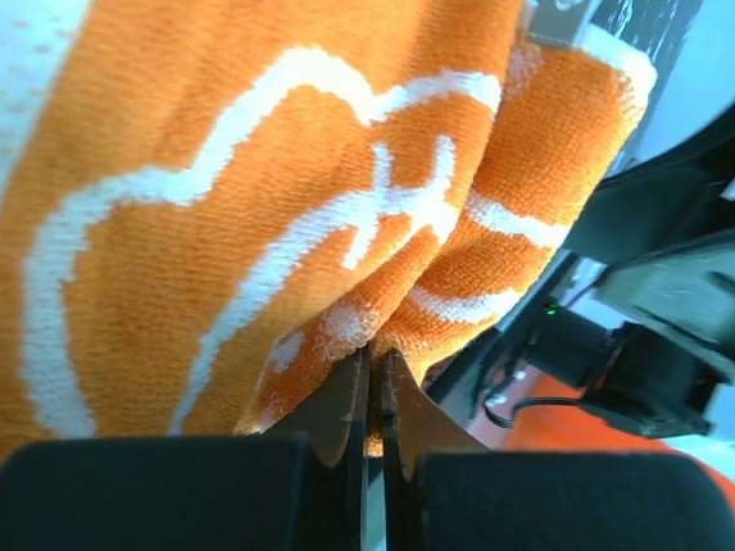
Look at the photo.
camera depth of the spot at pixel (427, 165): 118 millimeters
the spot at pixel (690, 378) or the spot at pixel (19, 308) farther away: The spot at pixel (690, 378)
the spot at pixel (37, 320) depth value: 81 millimeters
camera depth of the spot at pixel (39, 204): 75 millimeters
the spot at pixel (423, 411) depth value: 92 millimeters
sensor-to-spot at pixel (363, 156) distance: 113 millimeters
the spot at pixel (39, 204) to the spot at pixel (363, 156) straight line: 63 millimeters
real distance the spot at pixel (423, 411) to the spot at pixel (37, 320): 67 millimeters
